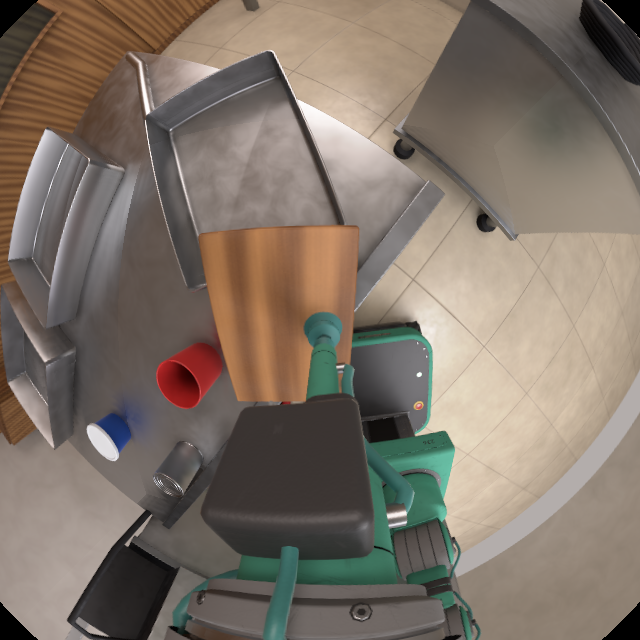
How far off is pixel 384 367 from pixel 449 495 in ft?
5.17

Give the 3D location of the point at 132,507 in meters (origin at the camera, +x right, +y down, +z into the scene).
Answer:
(-2.148, 2.148, 1.819)

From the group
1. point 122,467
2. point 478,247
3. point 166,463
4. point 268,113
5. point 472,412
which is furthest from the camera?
point 472,412

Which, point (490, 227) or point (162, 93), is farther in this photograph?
point (490, 227)

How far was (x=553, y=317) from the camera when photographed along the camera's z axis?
1.18 metres

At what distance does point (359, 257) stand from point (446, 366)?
1.22m

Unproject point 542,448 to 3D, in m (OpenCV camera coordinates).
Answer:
(1.942, 1.122, 1.442)

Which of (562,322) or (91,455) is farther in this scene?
(562,322)

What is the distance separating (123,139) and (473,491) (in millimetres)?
2766

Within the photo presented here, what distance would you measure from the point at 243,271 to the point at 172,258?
23.4 cm

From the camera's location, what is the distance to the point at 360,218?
312 millimetres

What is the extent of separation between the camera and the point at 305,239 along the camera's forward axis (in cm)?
17.7

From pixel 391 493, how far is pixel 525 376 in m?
1.45

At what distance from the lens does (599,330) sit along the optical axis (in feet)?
3.79

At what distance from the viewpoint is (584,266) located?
3.491 ft

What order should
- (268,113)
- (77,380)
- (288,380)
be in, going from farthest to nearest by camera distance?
(77,380) > (268,113) > (288,380)

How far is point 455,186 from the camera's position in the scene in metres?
1.06

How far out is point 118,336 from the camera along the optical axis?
1.257 ft

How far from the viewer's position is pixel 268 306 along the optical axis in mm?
204

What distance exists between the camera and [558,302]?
1149 millimetres

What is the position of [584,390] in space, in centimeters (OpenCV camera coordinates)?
(224.2, 59.8, 128.6)

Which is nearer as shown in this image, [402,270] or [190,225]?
[190,225]

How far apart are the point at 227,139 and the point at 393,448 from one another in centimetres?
67.5
